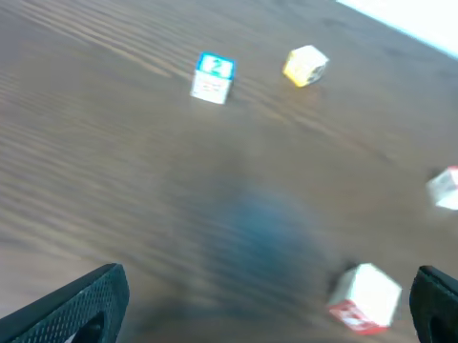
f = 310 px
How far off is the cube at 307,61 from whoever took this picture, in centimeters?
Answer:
33.4 cm.
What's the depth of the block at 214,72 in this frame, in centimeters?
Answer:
26.9 cm.
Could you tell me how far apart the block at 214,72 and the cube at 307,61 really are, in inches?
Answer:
4.5 in.
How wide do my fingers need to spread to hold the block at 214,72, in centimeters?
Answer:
3.2 cm.
